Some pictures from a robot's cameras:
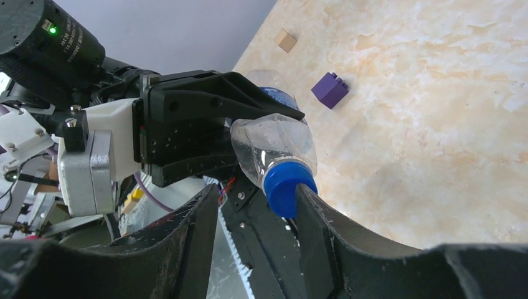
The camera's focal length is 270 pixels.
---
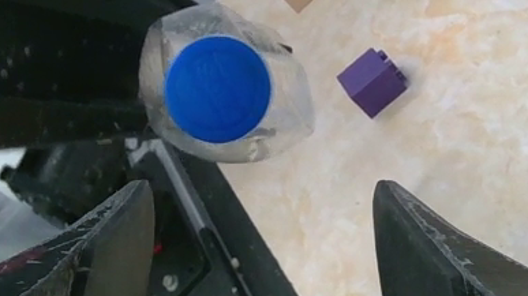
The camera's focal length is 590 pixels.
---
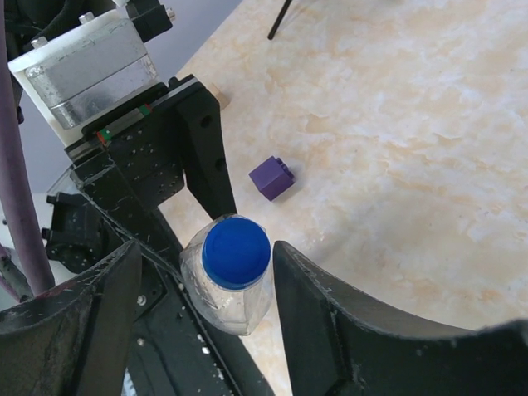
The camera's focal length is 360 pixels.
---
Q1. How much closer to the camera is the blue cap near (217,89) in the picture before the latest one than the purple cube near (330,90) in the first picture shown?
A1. 23.5 cm

